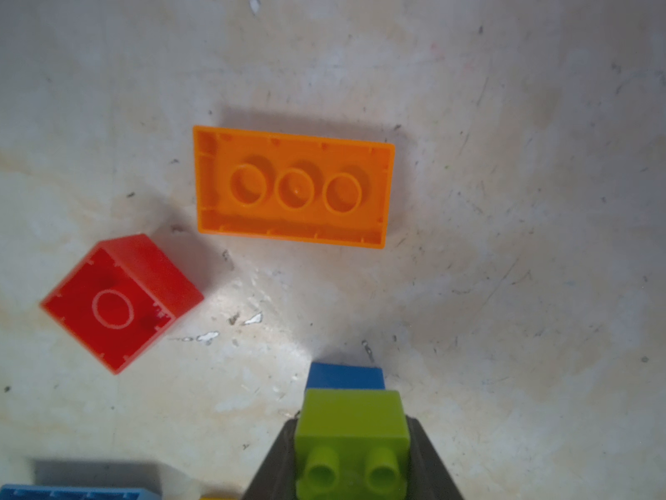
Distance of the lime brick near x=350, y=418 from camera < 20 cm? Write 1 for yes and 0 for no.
1
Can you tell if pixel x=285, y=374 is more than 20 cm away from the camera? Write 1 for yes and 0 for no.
0
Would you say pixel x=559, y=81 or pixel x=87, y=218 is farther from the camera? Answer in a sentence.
Pixel x=87, y=218 sits farther back.
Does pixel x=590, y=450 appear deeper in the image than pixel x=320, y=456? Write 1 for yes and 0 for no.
1
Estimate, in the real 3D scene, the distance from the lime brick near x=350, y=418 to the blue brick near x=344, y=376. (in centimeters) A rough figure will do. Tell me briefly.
About 4 cm apart.
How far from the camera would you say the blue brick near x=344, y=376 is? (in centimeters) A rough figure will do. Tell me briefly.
11 cm, roughly.
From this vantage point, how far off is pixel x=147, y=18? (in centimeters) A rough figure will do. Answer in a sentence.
That's 10 cm.
